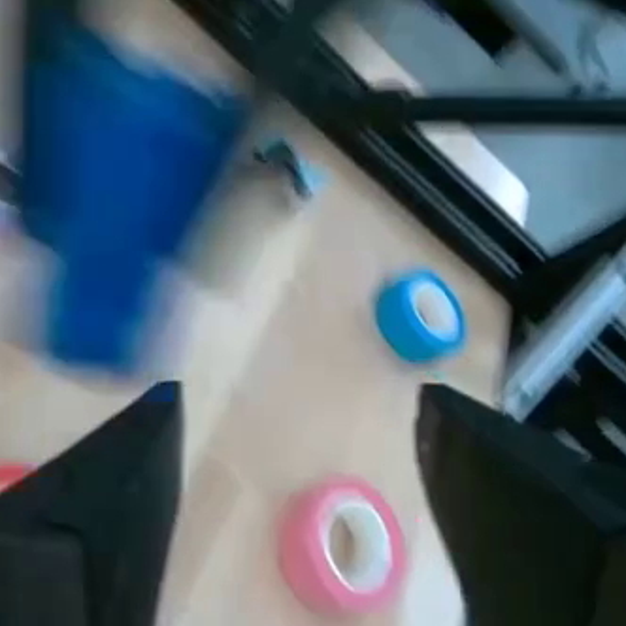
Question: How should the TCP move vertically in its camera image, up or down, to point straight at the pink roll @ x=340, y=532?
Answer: down

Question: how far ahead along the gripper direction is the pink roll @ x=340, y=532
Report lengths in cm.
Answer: 16.2 centimeters

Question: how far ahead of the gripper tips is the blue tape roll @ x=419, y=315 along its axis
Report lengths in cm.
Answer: 27.8 centimeters

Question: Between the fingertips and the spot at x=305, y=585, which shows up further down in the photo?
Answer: the spot at x=305, y=585

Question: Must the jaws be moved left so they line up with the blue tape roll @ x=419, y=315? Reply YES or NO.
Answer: NO

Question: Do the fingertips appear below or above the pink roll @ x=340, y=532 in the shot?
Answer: above

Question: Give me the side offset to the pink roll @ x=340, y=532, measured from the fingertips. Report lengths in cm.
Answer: right: 4.3 centimeters

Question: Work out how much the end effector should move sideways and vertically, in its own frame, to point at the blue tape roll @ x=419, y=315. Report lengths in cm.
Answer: right: 10.8 centimeters, down: 9.5 centimeters

